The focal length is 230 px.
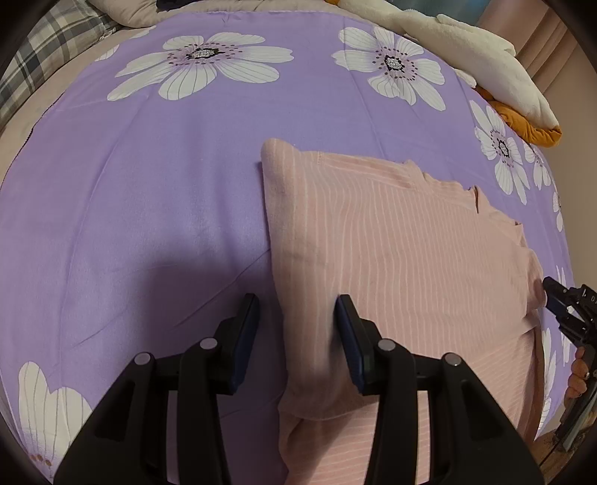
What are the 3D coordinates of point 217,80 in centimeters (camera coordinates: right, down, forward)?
(-8.6, -17.3, 18.5)

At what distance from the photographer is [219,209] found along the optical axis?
12.9cm

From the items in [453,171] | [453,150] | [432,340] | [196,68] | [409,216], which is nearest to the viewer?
[432,340]

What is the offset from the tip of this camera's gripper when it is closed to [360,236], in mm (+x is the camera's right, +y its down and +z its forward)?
(38, -40, 9)

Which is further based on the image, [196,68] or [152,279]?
[196,68]

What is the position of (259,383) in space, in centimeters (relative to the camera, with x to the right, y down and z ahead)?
(-1.9, 6.9, 9.7)

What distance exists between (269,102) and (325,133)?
63mm

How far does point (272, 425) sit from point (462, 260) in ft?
0.61

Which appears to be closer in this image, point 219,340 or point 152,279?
point 219,340

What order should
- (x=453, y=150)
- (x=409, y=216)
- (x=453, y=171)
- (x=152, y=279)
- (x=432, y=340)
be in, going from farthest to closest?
(x=453, y=150) → (x=453, y=171) → (x=409, y=216) → (x=432, y=340) → (x=152, y=279)

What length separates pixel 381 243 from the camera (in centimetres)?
14.3

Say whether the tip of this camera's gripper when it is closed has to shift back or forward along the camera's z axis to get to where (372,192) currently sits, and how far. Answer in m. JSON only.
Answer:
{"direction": "forward", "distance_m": 0.029}

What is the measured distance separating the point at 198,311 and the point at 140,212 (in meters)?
0.07

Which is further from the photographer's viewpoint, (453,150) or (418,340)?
(453,150)

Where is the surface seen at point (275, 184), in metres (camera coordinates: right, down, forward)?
(-0.013, -0.033, 0.125)

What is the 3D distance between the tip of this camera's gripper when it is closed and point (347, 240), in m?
0.05

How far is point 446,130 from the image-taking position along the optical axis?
0.27 meters

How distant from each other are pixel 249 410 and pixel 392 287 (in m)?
0.11

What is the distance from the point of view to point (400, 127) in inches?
9.11

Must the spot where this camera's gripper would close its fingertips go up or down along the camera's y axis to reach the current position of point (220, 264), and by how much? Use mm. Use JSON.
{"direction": "up", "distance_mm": 24}

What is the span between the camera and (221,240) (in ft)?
0.40

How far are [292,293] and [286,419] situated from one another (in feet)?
0.22

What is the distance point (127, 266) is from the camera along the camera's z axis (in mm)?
101

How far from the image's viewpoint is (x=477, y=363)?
125mm

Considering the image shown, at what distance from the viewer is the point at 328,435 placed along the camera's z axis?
88 millimetres

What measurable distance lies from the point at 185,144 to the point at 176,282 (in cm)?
10.2

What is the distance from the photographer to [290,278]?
4.17 inches
